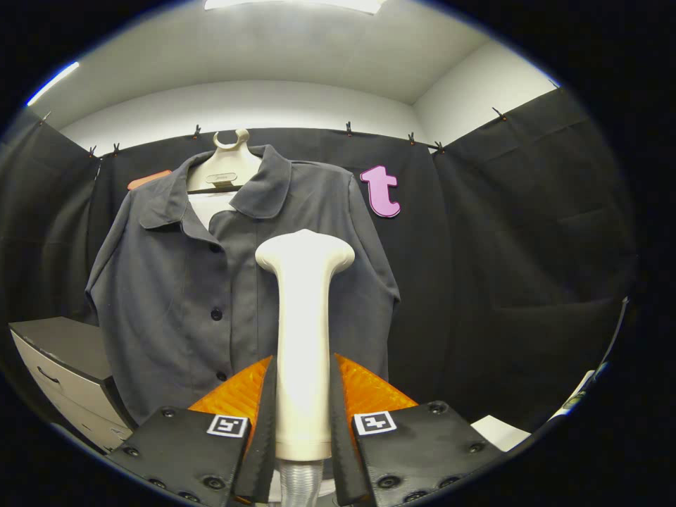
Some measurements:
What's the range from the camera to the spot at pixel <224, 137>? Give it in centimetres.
91.8 centimetres, roughly.
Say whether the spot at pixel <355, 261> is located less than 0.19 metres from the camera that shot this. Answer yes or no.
no
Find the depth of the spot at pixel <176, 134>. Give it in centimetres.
92.3 centimetres.
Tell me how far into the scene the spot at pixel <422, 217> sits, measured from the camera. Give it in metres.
About 1.025 metres.
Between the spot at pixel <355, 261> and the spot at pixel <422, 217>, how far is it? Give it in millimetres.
Roughly 853 millimetres.
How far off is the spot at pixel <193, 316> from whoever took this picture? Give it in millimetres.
234 millimetres.
